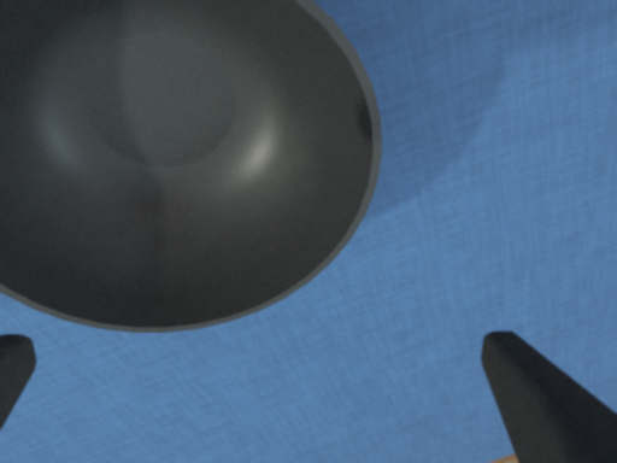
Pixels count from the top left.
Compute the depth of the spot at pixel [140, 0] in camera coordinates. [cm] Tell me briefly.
Estimated at 18.2cm.

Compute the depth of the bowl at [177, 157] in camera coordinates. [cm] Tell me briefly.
Estimated at 22.5cm.

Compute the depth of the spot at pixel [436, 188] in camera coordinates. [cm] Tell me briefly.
Estimated at 26.8cm.

